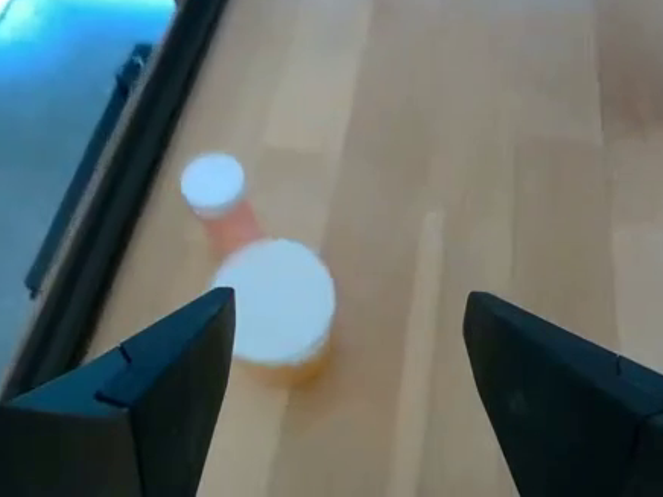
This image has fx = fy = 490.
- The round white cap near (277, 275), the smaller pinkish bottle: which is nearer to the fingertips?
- Closest is the round white cap.
